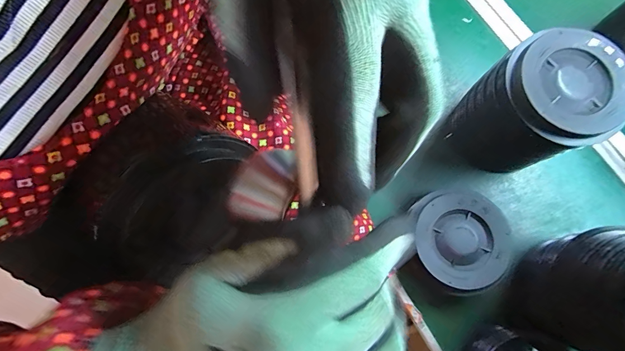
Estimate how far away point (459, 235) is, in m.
0.37
